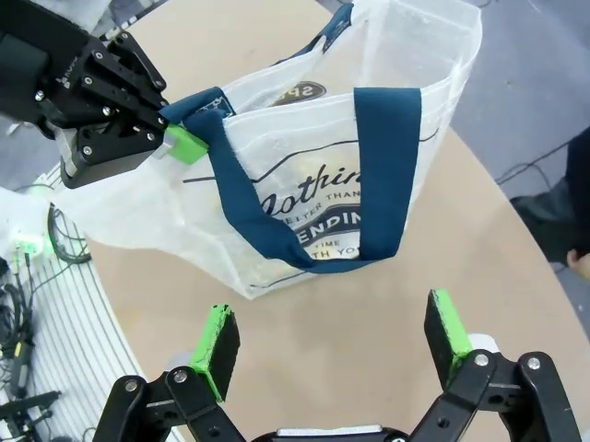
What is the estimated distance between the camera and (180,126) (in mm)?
191

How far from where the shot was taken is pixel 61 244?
0.66 m

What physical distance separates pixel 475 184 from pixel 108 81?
464 mm

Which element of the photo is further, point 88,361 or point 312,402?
point 88,361

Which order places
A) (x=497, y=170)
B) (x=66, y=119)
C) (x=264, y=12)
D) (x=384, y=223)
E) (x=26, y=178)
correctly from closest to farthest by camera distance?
1. (x=66, y=119)
2. (x=384, y=223)
3. (x=264, y=12)
4. (x=497, y=170)
5. (x=26, y=178)

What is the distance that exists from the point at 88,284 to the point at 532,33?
8.066ft

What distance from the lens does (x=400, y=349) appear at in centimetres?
40.4

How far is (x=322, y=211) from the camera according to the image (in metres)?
0.26

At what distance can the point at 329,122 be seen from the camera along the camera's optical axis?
0.19 m

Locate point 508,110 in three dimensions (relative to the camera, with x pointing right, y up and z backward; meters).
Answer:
(1.062, 0.581, -1.363)

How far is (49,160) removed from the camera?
160.7 centimetres

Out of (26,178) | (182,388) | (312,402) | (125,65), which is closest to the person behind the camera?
(182,388)

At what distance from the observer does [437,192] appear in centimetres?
44.1

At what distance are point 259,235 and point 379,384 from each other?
278mm

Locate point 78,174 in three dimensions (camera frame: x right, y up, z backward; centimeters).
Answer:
(-10.5, 2.5, -13.6)

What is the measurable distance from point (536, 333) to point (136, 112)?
534 mm

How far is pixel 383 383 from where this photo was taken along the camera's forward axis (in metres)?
0.40

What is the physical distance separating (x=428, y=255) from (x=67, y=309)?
75.1 cm

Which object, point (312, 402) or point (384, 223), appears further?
point (312, 402)

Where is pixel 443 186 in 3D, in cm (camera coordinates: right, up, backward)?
(21.1, 5.8, -44.3)

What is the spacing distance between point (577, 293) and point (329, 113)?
158.3cm

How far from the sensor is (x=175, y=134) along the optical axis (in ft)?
0.61
